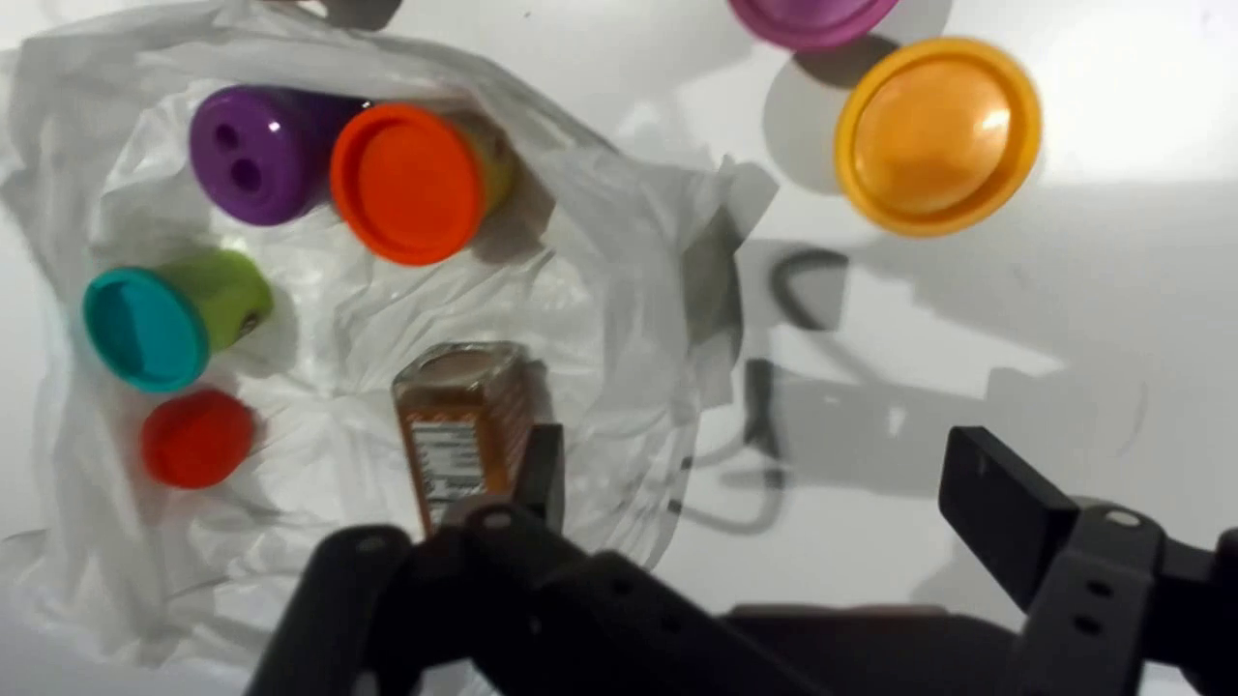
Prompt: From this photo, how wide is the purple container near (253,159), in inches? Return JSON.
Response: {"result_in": 1.8}

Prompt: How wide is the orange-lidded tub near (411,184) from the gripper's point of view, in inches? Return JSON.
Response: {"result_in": 2.1}

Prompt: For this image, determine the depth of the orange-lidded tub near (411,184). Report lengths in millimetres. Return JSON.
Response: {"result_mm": 231}

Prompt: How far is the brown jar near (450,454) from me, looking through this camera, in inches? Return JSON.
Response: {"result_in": 11.0}

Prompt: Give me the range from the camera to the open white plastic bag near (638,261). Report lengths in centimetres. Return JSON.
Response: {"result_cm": 22.5}

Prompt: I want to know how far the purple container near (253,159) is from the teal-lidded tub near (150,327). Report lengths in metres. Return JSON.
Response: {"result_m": 0.095}

